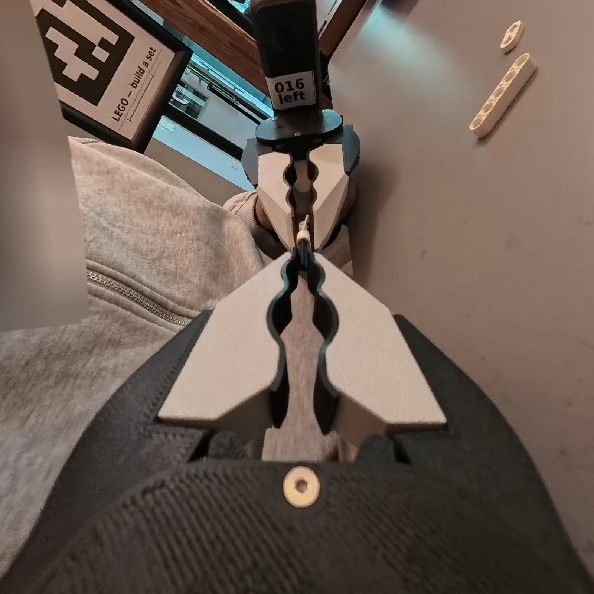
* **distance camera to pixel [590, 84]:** 11.3 cm.
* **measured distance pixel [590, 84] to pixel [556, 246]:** 7.3 cm.
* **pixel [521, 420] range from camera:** 9.7 cm.
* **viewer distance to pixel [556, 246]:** 10.5 cm.
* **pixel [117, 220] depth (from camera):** 22.0 cm.
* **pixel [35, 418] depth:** 14.3 cm.
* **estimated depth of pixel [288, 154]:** 23.5 cm.
